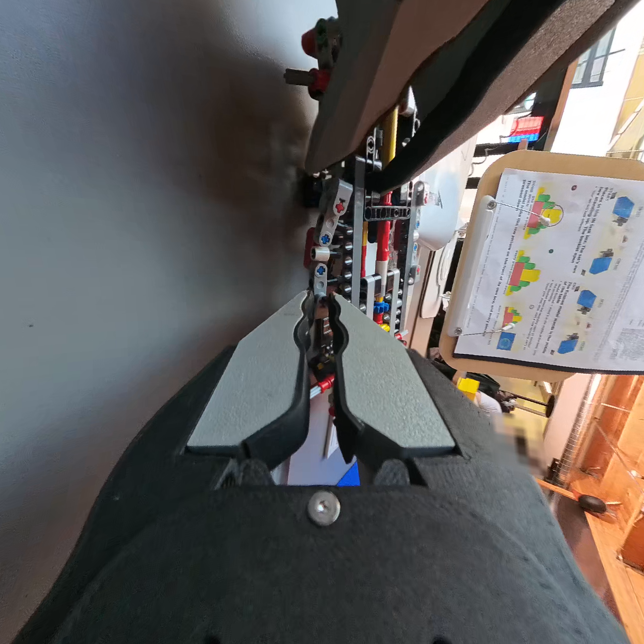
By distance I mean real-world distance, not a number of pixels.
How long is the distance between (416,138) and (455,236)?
1.632 ft

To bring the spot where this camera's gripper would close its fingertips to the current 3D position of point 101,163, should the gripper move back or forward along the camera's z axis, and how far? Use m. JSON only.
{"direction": "back", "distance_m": 0.064}

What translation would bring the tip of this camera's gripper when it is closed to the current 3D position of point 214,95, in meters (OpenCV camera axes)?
(-0.045, -0.081, -0.040)

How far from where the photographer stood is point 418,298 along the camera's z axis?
475 millimetres

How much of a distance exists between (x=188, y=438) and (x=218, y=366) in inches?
1.01

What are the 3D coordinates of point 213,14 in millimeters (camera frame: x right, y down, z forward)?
(-42, -120, 105)

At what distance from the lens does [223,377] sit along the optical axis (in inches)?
3.28

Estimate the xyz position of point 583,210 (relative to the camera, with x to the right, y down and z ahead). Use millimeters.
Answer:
(374, -160, 386)

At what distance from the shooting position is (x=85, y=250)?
0.299 ft

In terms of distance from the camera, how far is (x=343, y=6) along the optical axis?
0.096 metres

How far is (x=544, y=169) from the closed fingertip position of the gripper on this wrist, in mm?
432

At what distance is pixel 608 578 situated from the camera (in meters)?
3.703

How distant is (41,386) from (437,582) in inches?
4.83

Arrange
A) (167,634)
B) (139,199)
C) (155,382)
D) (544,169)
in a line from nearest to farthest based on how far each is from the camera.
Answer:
(167,634) → (139,199) → (155,382) → (544,169)

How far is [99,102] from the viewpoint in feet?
0.279

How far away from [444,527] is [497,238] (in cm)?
45.9

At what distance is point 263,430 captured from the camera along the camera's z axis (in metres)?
0.067

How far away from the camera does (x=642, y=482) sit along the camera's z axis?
407.5cm

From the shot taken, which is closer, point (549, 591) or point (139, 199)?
point (549, 591)

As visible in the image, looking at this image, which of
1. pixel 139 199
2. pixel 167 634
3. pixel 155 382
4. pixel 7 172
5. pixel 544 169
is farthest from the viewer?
pixel 544 169

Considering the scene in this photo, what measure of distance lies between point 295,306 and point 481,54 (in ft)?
0.395

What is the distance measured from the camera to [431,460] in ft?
0.203

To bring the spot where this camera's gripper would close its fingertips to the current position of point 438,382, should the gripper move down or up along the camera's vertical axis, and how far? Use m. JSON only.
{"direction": "down", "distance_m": 0.033}

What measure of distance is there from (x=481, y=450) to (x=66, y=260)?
0.133m

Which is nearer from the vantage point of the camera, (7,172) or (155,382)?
(7,172)

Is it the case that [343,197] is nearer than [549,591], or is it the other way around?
[549,591]

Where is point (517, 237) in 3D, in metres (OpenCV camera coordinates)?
(0.292, -0.125, 0.403)
